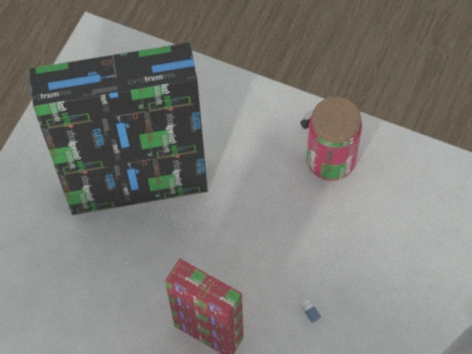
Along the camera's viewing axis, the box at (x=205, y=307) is 136 cm out.
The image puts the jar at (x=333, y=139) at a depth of 150 cm.
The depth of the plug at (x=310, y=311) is 151 cm.
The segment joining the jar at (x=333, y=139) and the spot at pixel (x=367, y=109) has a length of 114 cm.
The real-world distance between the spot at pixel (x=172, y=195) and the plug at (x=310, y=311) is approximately 27 cm.
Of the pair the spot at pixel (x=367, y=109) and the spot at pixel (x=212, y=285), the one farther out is the spot at pixel (x=367, y=109).
